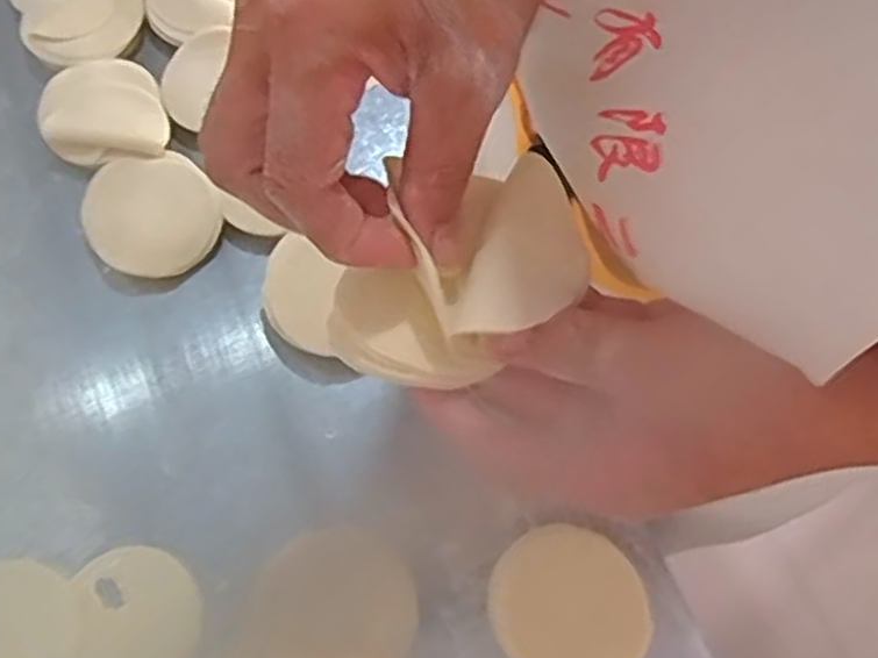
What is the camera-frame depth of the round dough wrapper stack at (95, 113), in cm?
63.6
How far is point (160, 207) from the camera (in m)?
0.591
